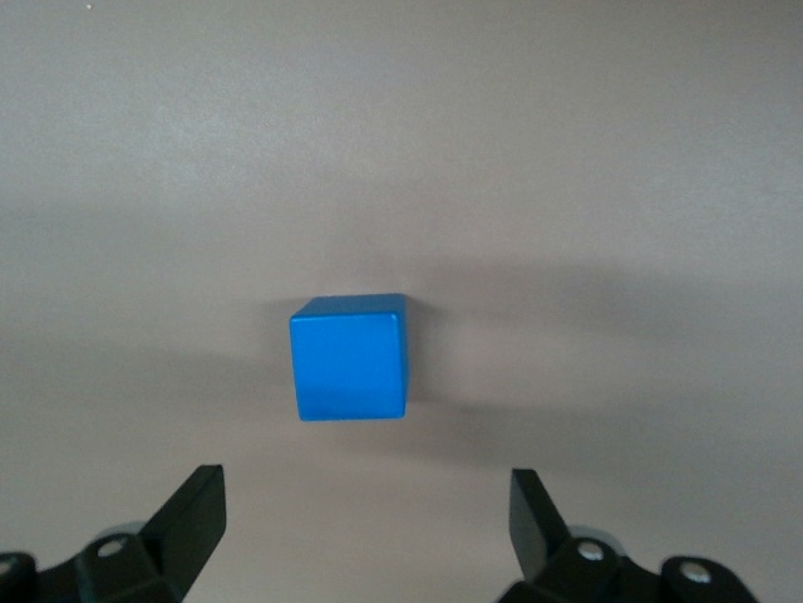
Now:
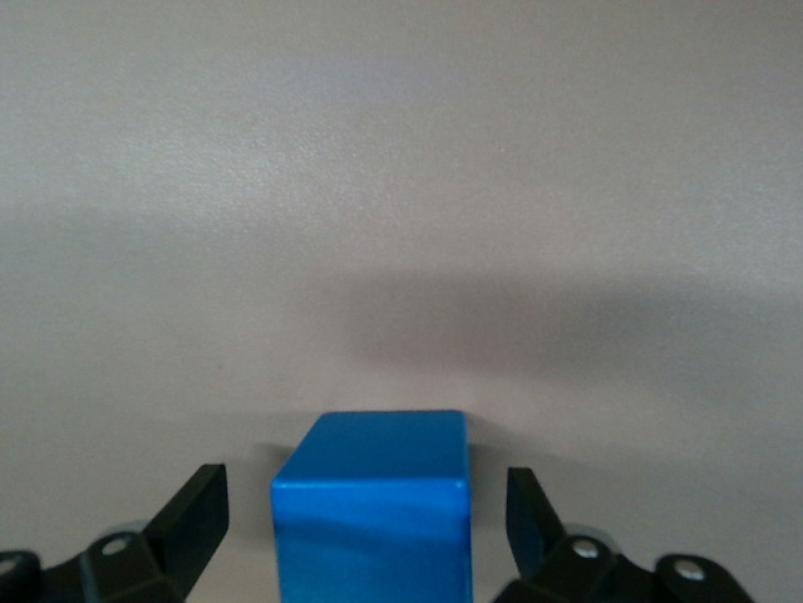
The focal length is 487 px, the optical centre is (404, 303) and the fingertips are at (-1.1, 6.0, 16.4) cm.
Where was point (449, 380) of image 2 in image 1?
[397, 277]
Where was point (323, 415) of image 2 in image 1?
[312, 298]
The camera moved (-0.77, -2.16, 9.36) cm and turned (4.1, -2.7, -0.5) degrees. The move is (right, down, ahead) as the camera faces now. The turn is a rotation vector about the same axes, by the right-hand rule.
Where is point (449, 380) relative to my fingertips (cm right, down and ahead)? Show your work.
Same point in image 1: (397, 277)
Lens distortion: small
Without the rotation = (397, 277) rotated by (-4.1, 2.7, 0.5) degrees = (420, 312)
Disparity in y = 312 - 380 = -68 px
Pixels from centre = 312 - 303 = 9 px
Depth = (focal length · move down - pixels from centre · move ahead) / disparity = (487 · (-2.16) - 9 · 9.36) / (-68) = (-1051.92 - 84.24) / (-68) = -1136.16 / (-68) = 16.7 cm
Right of the camera = (x - centre x) · depth / focal length = (449 - 404) · 16.7 / 487 = 1.5 cm
Down from the camera = (y - centre y) · depth / focal length = (380 - 303) · 16.7 / 487 = 2.6 cm
From the fingertips = (right, down, depth) - fingertips = (1.5, 2.6, 16.7) - (-1.1, 6.0, 16.4) = (2.6, -3.4, 0.3) cm
Between the fingers? no
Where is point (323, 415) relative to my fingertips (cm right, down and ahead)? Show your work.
Same point in image 1: (312, 298)
Lens distortion: small
Without the rotation = (312, 298) rotated by (-4.1, 2.7, 0.5) degrees = (335, 332)
Disparity in y = 332 - 415 = -83 px
Pixels from centre = 332 - 303 = 29 px
Depth = (focal length · move down - pixels from centre · move ahead) / disparity = (487 · (-2.16) - 29 · 9.36) / (-83) = (-1051.92 - 271.44) / (-83) = -1323.36 / (-83) = 15.9 cm
Right of the camera = (x - centre x) · depth / focal length = (323 - 404) · 15.9 / 487 = -2.6 cm
Down from the camera = (y - centre y) · depth / focal length = (415 - 303) · 15.9 / 487 = 3.7 cm
From the fingertips = (right, down, depth) - fingertips = (-2.6, 3.7, 15.9) - (-1.1, 6.0, 16.4) = (-1.5, -2.3, -0.5) cm
Between the fingers? no
